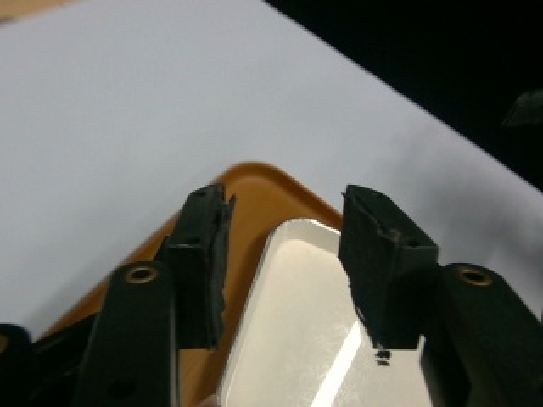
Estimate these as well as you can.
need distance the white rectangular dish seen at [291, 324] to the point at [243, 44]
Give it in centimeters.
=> 29 centimeters
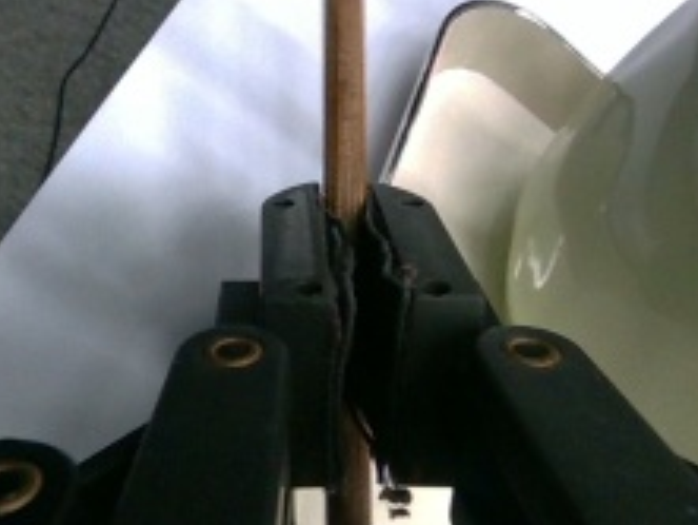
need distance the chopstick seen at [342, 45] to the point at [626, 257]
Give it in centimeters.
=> 5 centimeters
